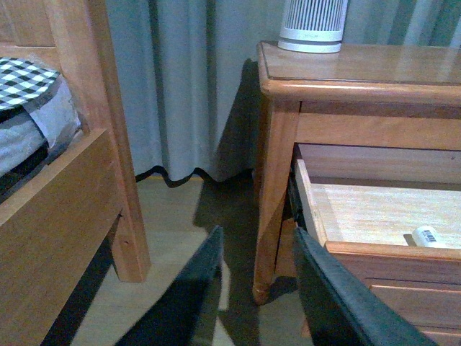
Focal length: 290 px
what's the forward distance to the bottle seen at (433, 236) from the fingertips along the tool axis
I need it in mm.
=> About 182 millimeters.
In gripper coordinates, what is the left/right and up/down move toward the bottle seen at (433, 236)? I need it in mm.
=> Right 236 millimeters / down 163 millimeters.
